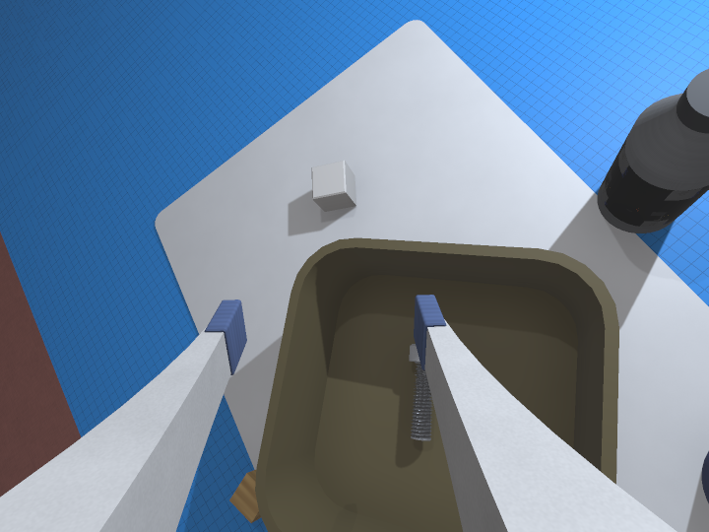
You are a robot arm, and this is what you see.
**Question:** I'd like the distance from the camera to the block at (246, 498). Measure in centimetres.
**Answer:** 33.3 centimetres

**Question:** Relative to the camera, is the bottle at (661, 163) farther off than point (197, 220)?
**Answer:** no

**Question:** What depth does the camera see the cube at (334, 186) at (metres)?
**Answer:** 0.374 metres

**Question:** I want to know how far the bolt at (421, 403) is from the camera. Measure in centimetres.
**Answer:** 31.3 centimetres

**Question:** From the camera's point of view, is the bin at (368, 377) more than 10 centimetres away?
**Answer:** yes

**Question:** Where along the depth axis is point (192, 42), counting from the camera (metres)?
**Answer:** 0.540 metres

